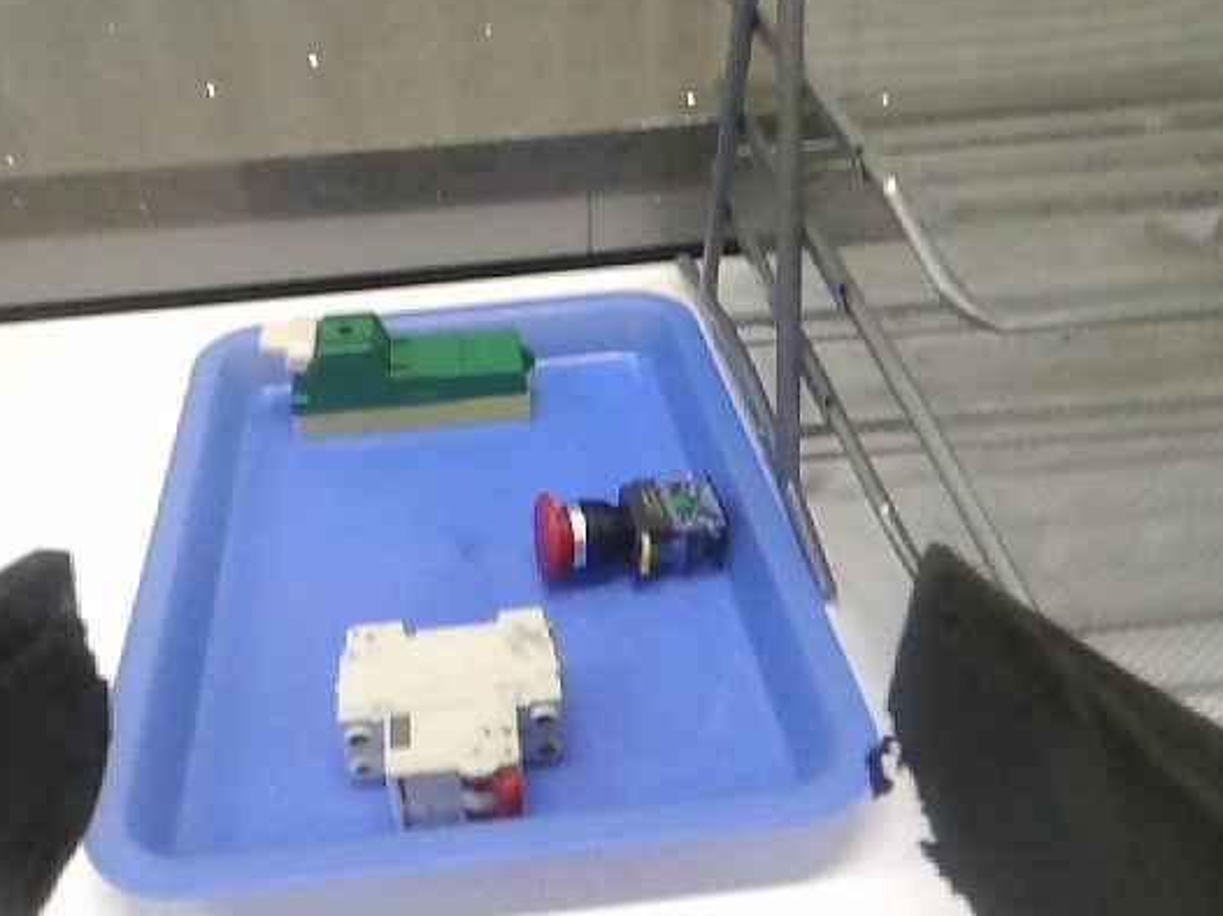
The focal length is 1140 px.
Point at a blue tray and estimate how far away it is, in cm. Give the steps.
Pixel: (714, 717)
Endpoints: (134, 623), (797, 548)
Apparent size = sqrt((797 - 134)^2 + (623 - 548)^2) = 667 px
Real size: about 25.8 cm
Depth = focal length * real size / apparent size = 1140 * 25.8 / 667 = 44.1 cm
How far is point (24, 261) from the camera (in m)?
0.666
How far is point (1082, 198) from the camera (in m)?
0.413
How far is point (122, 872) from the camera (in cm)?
35.4
